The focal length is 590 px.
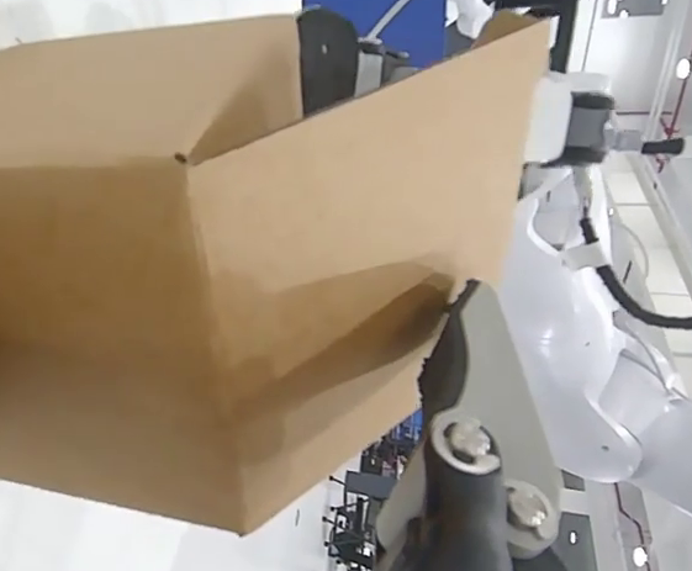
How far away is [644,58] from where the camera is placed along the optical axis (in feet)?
24.375

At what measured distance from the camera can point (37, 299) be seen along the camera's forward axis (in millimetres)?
87

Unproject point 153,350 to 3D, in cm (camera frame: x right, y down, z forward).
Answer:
(-2.9, 1.0, 8.9)

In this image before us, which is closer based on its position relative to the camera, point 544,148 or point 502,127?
point 502,127

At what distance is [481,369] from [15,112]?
0.300 feet

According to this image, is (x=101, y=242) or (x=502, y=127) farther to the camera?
(x=502, y=127)

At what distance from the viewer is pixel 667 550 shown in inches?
247.81

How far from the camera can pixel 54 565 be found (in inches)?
7.23

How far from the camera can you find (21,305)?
0.088 metres

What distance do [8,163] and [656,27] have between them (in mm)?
8434

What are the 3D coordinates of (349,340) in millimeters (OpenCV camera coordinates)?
(1, 10, 116)

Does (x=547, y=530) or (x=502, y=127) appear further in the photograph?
(x=502, y=127)

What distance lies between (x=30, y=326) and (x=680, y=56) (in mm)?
8523

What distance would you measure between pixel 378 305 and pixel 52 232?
6.3 centimetres

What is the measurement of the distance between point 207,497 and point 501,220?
0.291ft

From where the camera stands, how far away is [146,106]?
0.089 metres

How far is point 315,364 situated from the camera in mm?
110

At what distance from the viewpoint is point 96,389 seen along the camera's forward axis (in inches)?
3.79

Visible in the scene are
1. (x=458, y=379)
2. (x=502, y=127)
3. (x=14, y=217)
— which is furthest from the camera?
(x=502, y=127)

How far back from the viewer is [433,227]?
0.406ft

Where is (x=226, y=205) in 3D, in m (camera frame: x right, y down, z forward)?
(-0.016, -0.011, 0.080)

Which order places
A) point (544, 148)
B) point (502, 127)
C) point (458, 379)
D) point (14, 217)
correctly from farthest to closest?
point (544, 148), point (502, 127), point (458, 379), point (14, 217)

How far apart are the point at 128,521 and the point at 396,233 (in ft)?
0.642
